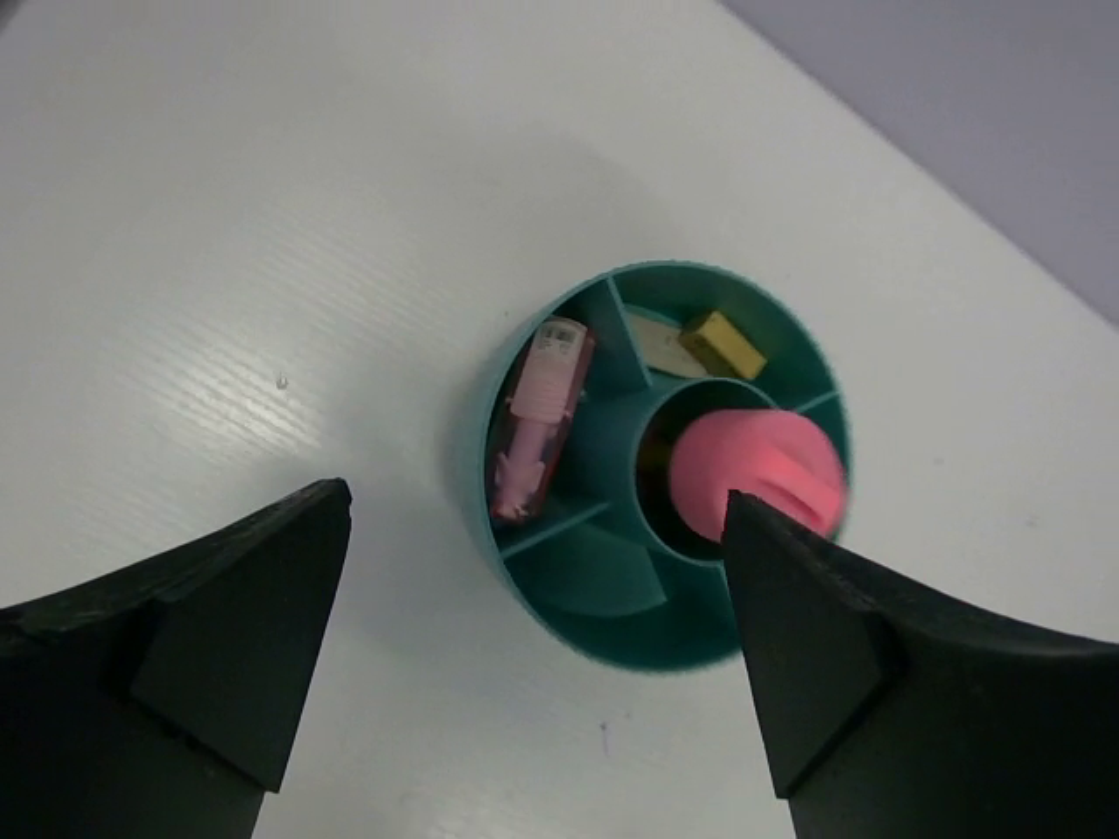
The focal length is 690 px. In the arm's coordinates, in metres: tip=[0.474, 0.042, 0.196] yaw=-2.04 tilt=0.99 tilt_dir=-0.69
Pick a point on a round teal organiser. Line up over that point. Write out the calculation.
Round teal organiser: pixel (604, 568)
Where the gripper would land: (422, 487)
Offset right in the picture ≈ 0.080 m
Offset up in the picture ≈ -0.036 m
Picture right, in the arm's axes = (cos(yaw), sin(yaw)) = (cos(-2.04), sin(-2.04)) = (-0.452, -0.892)
Picture up, in the arm's axes = (-sin(yaw), cos(yaw)) = (0.892, -0.452)
Move = offset right * picture right + offset up * picture up = 0.080 * (-0.452, -0.892) + (-0.036) * (0.892, -0.452) = (-0.068, -0.055) m
New position = tip + move = (0.474, 0.042) + (-0.068, -0.055) = (0.406, -0.013) m
Distance to move = sqrt((-0.068)^2 + (-0.055)^2) = 0.087 m
Already lined up (within 0.02 m)? 0.087 >= 0.02, so no
